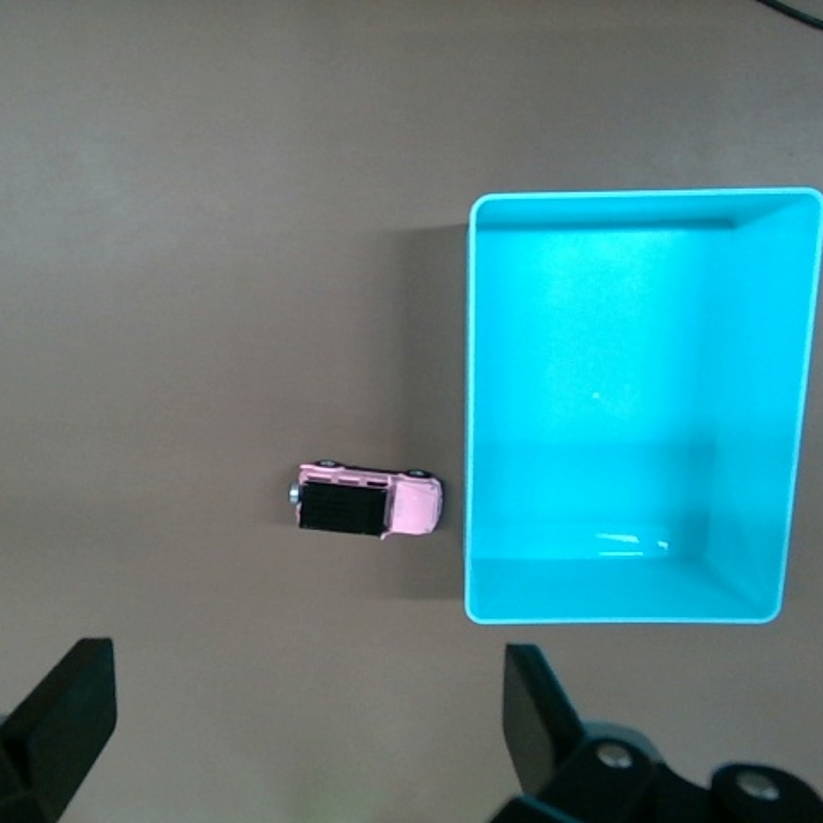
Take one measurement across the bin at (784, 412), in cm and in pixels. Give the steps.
Physical span ~ 24.9 cm
Edges: (467, 405), (804, 405)
Apparent span = 804 - 467 = 337 px
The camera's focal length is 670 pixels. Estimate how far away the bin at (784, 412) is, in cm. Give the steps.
Depth = focal length * physical span / apparent span = 670 * 24.9 / 337 = 49.5 cm
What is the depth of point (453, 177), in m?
0.546
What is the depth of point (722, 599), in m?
0.532
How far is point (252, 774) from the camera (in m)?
0.666
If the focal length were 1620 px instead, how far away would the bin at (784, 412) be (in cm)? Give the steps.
Depth = focal length * physical span / apparent span = 1620 * 24.9 / 337 = 119.7 cm
